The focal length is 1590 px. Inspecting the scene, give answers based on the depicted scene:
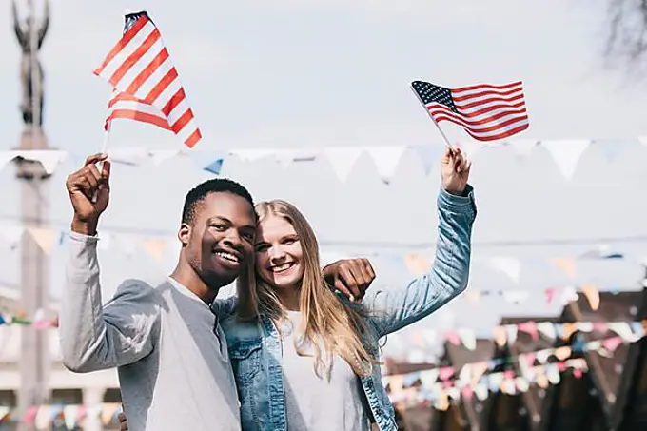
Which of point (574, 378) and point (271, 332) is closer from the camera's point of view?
point (271, 332)

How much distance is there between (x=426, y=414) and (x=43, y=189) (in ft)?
42.6

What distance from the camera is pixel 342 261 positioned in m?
5.50

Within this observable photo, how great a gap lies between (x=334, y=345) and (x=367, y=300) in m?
0.36

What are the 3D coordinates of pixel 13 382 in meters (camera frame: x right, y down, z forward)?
(-10.80, 5.84, 55.44)

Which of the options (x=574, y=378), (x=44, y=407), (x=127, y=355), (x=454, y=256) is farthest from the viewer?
(x=574, y=378)

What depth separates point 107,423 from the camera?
56.5 ft

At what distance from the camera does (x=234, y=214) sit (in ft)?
16.1

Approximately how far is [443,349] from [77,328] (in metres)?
24.4

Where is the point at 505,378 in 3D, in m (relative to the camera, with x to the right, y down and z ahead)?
(2.29, 2.04, 19.94)

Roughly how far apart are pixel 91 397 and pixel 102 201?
184 feet

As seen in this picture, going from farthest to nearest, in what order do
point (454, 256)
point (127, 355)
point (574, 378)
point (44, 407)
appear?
1. point (574, 378)
2. point (44, 407)
3. point (454, 256)
4. point (127, 355)

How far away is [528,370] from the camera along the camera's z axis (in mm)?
18969

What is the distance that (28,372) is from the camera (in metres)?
31.4

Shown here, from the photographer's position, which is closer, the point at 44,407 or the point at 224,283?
the point at 224,283

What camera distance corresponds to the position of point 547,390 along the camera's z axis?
2233cm

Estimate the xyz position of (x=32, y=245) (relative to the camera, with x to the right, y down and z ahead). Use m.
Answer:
(-5.61, 0.59, 30.69)

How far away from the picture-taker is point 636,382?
1798 centimetres

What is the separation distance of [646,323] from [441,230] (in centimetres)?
1133

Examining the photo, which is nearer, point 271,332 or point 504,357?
point 271,332

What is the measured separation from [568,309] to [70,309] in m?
14.3

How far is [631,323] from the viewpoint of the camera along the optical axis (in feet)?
53.9

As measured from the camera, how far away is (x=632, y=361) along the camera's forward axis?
17641mm
